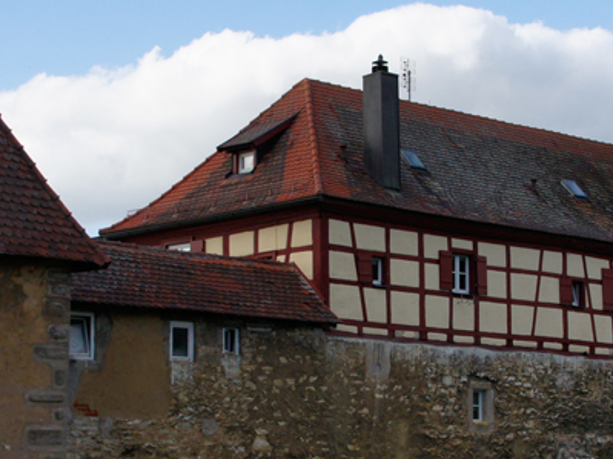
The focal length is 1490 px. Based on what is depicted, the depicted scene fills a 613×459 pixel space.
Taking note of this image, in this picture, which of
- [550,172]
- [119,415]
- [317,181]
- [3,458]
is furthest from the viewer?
[550,172]

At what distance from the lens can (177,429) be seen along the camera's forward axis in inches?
810

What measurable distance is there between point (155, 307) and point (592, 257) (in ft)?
34.1

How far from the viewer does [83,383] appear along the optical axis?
19.7 metres

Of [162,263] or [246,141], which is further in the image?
[246,141]

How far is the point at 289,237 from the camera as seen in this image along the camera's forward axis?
23952 mm

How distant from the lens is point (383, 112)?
25.3 m

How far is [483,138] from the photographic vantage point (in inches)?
1125

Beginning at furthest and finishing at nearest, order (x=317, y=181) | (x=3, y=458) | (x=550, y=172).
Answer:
(x=550, y=172) → (x=317, y=181) → (x=3, y=458)

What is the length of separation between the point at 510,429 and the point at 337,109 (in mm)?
6386

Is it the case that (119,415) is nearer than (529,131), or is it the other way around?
(119,415)

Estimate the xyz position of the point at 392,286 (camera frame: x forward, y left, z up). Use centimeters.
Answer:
(2419, -140, -93)

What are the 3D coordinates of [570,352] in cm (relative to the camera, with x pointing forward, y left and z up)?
(2686, -480, -223)

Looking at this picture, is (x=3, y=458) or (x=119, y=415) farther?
(x=119, y=415)

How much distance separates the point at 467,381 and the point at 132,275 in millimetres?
6917

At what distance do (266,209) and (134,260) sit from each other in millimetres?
3752

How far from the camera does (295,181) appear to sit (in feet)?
79.4

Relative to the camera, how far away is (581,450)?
26.3m

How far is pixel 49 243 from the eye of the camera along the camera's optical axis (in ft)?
56.5

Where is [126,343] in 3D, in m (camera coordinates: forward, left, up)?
(20.23, 2.45, -1.55)

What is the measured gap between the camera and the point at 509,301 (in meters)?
26.0

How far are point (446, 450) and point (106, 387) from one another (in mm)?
6831

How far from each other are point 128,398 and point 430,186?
7812 mm
